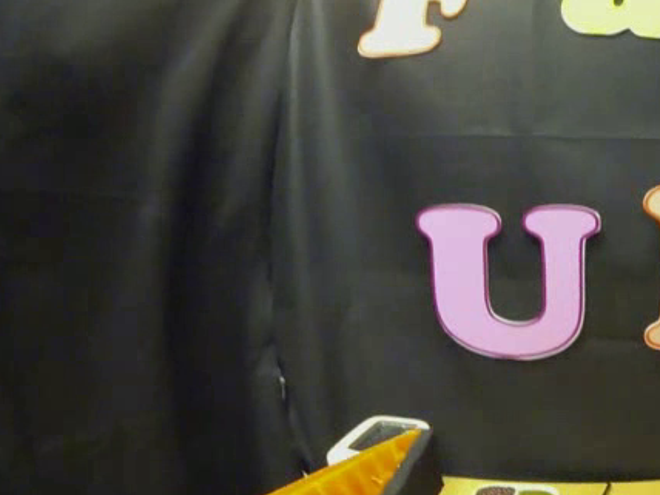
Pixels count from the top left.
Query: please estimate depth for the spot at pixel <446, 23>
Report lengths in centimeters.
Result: It's about 77.5 centimeters away.
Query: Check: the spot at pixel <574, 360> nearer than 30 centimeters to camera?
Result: no
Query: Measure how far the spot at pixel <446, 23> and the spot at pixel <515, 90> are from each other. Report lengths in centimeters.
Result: Around 20.1 centimeters.
